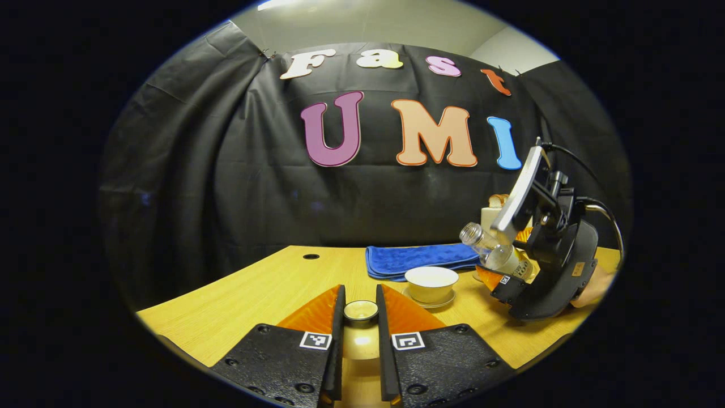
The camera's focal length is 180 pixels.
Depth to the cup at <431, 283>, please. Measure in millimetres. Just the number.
233

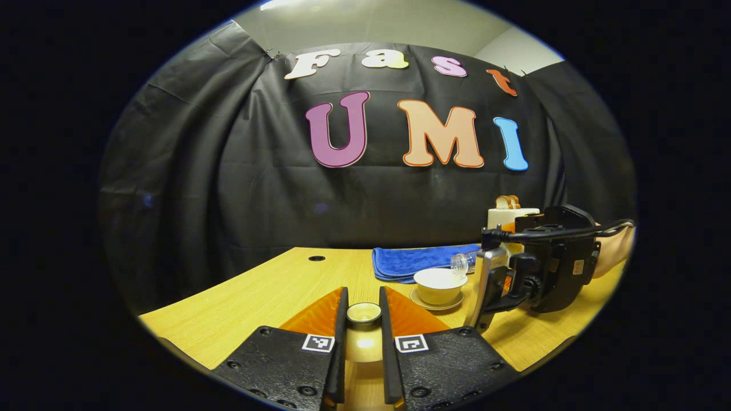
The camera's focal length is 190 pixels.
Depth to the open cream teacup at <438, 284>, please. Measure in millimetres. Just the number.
241

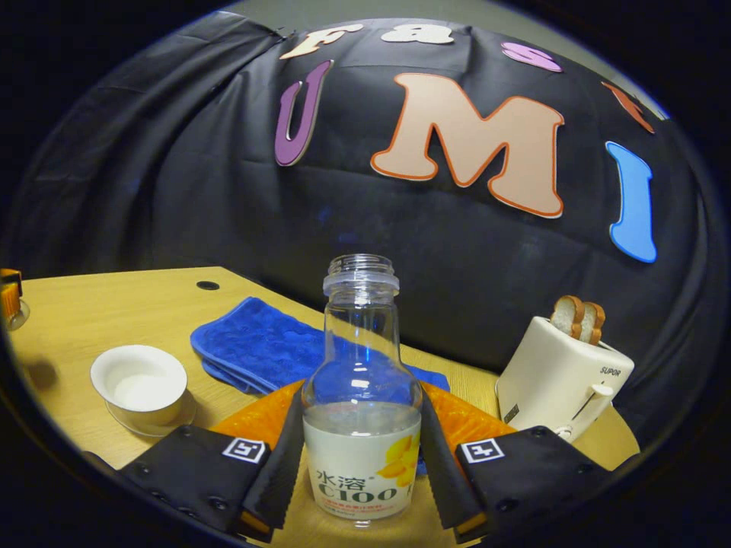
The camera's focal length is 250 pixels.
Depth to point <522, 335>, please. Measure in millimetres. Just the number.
371

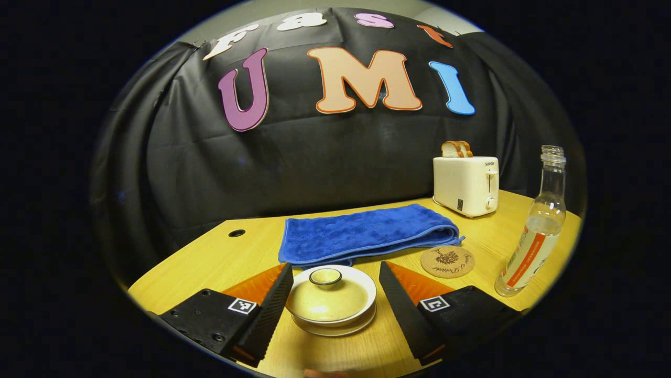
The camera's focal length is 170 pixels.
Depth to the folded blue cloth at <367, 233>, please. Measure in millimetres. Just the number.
282

